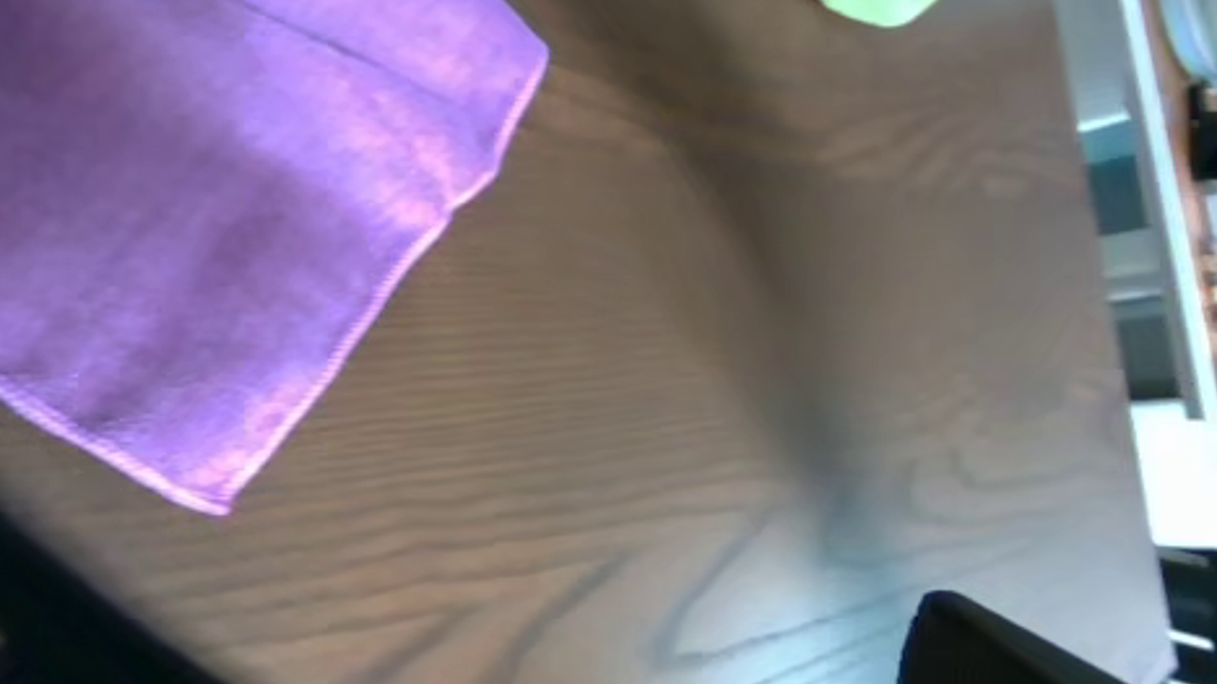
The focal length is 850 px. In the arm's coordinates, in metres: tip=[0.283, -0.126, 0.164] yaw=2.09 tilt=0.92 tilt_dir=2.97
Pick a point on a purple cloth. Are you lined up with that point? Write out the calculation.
Purple cloth: at (120, 100)
Spot straight below the gripper: (80, 559)
Offset right in the picture ≈ -0.003 m
Offset up in the picture ≈ 0.133 m
Picture right, in the arm's axes = (cos(yaw), sin(yaw)) = (cos(2.09), sin(2.09)) = (-0.496, 0.868)
Picture up, in the arm's axes = (-sin(yaw), cos(yaw)) = (-0.868, -0.496)
Move = offset right × picture right + offset up × picture up = -0.003 × (-0.496, 0.868) + 0.133 × (-0.868, -0.496) = (-0.114, -0.069) m
Target = tip + move = (0.283, -0.126) + (-0.114, -0.069) = (0.169, -0.195) m
Distance to move = √((-0.114)² + (-0.069)²) = 0.133 m
Lined up (within 0.02 m)? 0.133 ≥ 0.02, so no
